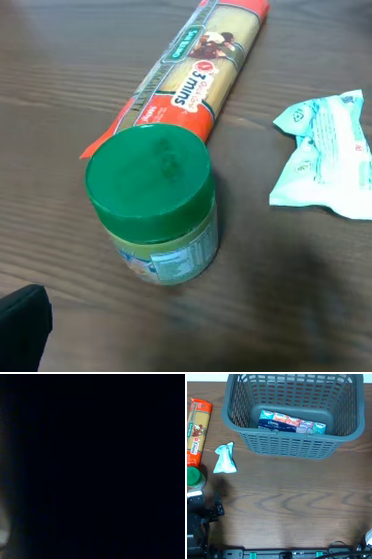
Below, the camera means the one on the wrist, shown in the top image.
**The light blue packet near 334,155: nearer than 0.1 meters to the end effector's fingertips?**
no

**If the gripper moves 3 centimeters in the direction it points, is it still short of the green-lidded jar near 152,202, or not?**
yes

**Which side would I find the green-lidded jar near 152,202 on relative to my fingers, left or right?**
Left, as far as I can tell.

